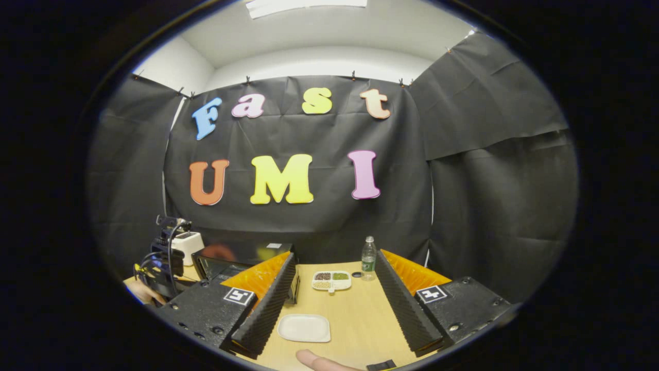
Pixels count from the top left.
Question: Can you tell how far the surface at (x=207, y=226) is from the camera, in m? Round it. Answer in a sentence.
Answer: The camera is separated from the surface at (x=207, y=226) by 0.78 m.

Question: need distance the surface at (x=387, y=72) to the surface at (x=334, y=181)
I need it in m. Round it. Answer in a sentence.
Answer: The straight-line distance between the surface at (x=387, y=72) and the surface at (x=334, y=181) is 1.21 m.

Question: How far into the scene is the surface at (x=334, y=181), counting from the camera, in m? Round it. Answer in a sentence.
Answer: From the viewpoint of this photo, the surface at (x=334, y=181) is 0.89 m away.

Question: Give the depth of the surface at (x=372, y=119) relative to the camera. I need it in m. Round it. Answer in a sentence.
Answer: The surface at (x=372, y=119) sits 0.94 m from the camera.

Question: Which of the surface at (x=253, y=194) or the surface at (x=387, y=72) is the shorter distance from the camera? Answer in a sentence.
Answer: Measured from the camera, the closer of the surface at (x=253, y=194) and the surface at (x=387, y=72) is the surface at (x=253, y=194).

Question: how far away is the surface at (x=258, y=114) from the surface at (x=253, y=194)
I need it in m. Round it. Answer in a sentence.
Answer: The real-world distance between the surface at (x=253, y=194) and the surface at (x=258, y=114) is approximately 0.59 m.

Question: camera to the surface at (x=266, y=149) distance pls
I need it in m. Round it. Answer in a sentence.
Answer: From the lens, the surface at (x=266, y=149) is about 0.88 m away.

Question: How far is the surface at (x=258, y=114) from where the picture was taken, in m? Round it. Answer in a sentence.
Answer: The surface at (x=258, y=114) appears at a camera distance of 0.89 m.

